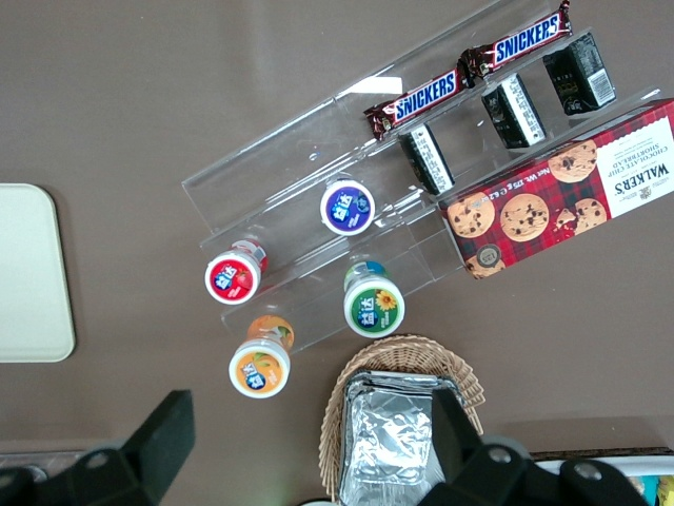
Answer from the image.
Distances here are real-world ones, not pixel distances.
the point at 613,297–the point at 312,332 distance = 17.2 inches.
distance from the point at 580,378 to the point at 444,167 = 17.4 inches.
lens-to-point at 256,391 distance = 15.6 inches.
